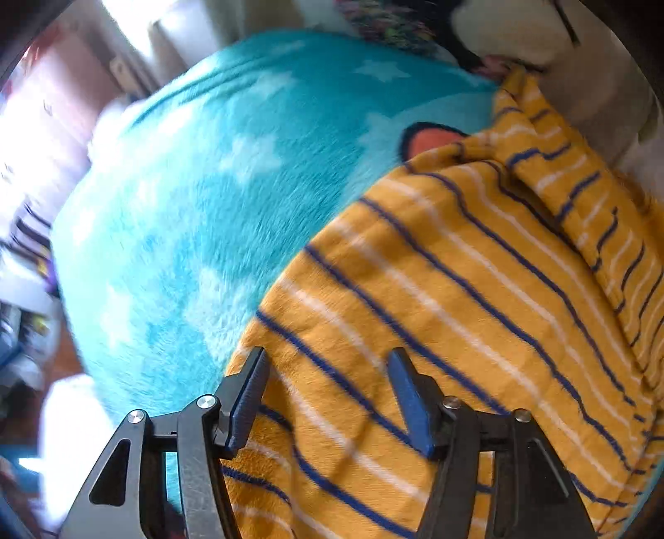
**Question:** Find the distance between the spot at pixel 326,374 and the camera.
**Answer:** ~105mm

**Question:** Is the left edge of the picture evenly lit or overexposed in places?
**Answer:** Overexposed in places

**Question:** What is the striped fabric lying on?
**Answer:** The striped fabric is lying on a fluffy blue material with pale stars.

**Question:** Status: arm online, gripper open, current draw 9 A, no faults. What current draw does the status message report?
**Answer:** 9 A

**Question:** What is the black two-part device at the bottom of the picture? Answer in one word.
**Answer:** Gripper

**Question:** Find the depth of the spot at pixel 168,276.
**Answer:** ~152mm

